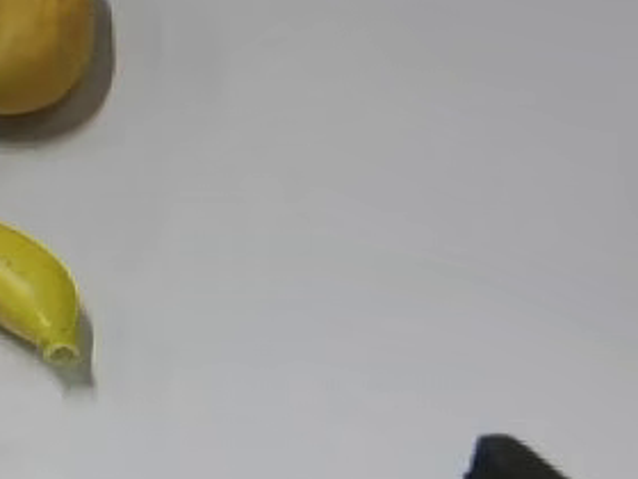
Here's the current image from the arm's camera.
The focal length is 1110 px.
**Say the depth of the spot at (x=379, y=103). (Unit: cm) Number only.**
50.5

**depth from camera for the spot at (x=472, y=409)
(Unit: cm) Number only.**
39.9

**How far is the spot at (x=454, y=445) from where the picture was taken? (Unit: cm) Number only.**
39.5

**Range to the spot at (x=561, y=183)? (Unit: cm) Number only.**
47.5

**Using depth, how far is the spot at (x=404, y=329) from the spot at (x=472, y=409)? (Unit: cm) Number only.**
4.0

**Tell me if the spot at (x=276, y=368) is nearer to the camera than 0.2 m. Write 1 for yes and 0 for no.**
0

